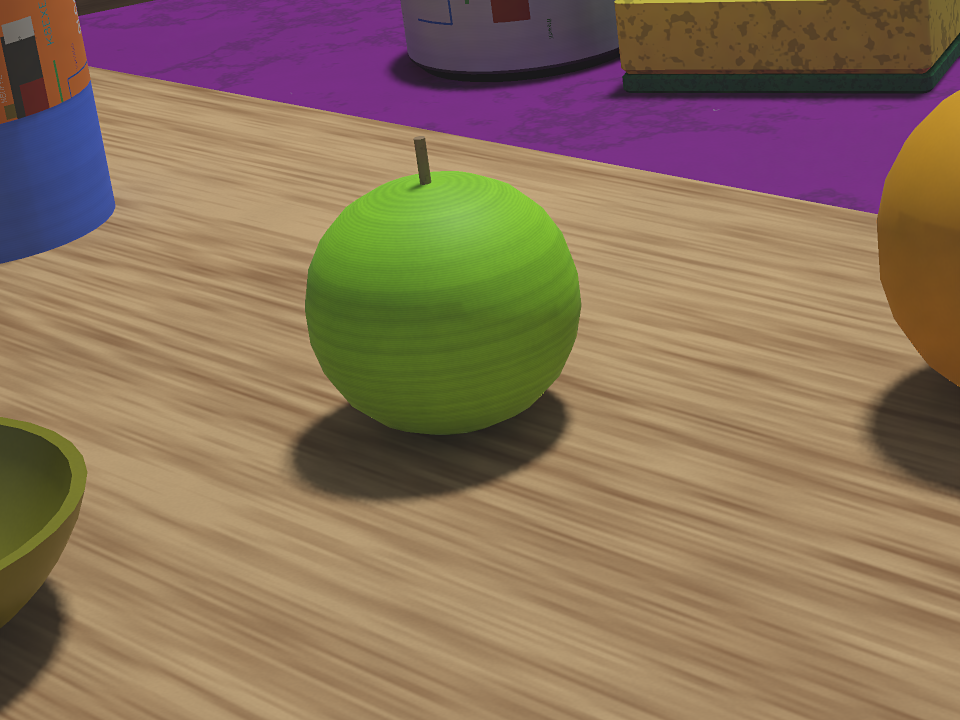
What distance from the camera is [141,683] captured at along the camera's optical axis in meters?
0.41

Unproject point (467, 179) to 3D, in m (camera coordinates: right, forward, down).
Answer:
(-0.003, 0.486, -0.039)

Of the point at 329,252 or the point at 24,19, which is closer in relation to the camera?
the point at 329,252

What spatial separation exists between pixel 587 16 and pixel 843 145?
0.13 meters

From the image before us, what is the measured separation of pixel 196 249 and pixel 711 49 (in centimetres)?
18.1

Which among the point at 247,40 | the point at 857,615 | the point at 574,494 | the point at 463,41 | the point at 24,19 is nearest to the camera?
the point at 857,615

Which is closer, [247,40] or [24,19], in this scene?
[24,19]

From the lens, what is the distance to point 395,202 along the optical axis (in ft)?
1.57

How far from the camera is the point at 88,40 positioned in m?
0.89

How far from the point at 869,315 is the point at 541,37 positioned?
0.810 ft

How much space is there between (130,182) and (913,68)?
24.3cm

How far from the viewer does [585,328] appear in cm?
54.5

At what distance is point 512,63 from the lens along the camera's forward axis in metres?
0.75

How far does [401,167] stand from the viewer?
0.68 meters

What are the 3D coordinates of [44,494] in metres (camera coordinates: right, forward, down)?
(-0.088, 0.454, 0.027)

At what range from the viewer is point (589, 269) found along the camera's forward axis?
58.2cm

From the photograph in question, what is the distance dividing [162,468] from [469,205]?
9.2 centimetres

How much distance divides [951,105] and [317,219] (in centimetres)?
23.8

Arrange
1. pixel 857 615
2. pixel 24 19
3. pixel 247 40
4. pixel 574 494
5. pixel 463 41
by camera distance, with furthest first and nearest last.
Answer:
pixel 247 40 → pixel 463 41 → pixel 24 19 → pixel 574 494 → pixel 857 615

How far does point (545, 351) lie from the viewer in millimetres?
478

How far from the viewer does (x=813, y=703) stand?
379 millimetres

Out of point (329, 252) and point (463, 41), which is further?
point (463, 41)

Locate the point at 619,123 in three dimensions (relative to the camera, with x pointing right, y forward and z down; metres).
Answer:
(0.043, 0.697, -0.073)
